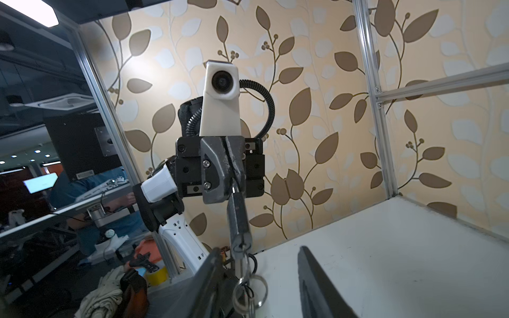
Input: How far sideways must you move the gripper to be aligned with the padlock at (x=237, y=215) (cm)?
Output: That's 1.3 cm to the left.
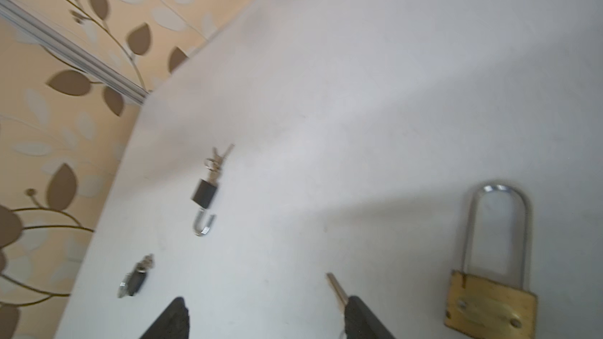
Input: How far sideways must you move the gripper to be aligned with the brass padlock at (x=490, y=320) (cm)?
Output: That's 10.0 cm to the right.
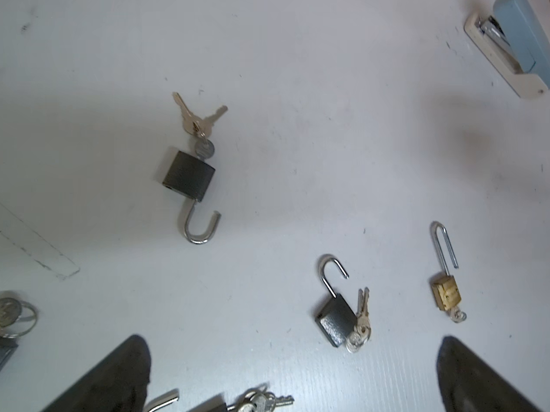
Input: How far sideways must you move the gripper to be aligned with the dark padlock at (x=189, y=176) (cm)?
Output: That's 8.0 cm to the left.
